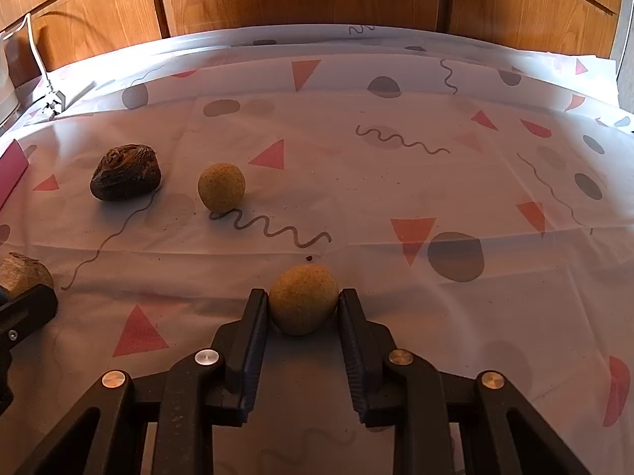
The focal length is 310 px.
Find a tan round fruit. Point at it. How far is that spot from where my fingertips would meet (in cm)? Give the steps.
Where the fingertips would meet: pixel (304, 301), depth ≈ 12.9 cm
Tan round fruit: pixel (304, 292), depth ≈ 11.0 cm
Forward = object depth - fingertip depth = 11.0 - 12.9 = -1.9 cm
Right of the fingertips ≈ 0.0 cm
Down from the fingertips ≈ -0.9 cm
Straight-line distance = sqrt(forward^2 + right^2 + down^2) = sqrt((-1.9)^2 + 0.0^2 + (-0.9)^2) = 2.1 cm
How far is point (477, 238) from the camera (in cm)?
14.5
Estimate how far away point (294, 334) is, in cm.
11.2
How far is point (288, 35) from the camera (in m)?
0.35
